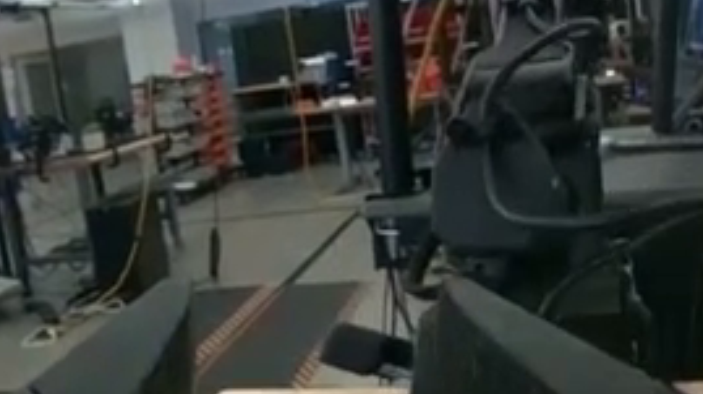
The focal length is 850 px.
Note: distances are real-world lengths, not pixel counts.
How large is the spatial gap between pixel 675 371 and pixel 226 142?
15.124ft

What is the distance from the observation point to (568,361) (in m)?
0.09

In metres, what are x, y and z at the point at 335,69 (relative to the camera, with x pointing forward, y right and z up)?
(5.605, -0.122, 0.847)

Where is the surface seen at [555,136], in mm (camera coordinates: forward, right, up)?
(496, 113, 34)

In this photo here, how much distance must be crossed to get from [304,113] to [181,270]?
1.57 m

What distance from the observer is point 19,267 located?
14.187ft

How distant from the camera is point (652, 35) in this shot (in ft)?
4.44

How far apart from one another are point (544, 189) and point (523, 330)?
0.37 meters

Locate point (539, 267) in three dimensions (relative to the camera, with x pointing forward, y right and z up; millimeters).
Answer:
(460, 96, -36)

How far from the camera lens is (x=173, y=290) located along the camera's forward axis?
0.10 m

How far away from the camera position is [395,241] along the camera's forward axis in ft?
3.99

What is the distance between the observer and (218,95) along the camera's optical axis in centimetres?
546.7

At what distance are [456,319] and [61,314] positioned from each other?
4349 mm

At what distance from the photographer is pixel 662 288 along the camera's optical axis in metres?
1.02

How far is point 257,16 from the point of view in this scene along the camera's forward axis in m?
5.49

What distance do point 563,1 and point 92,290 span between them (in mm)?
4105

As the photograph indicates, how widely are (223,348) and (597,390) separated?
3446 millimetres

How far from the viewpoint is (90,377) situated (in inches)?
2.94
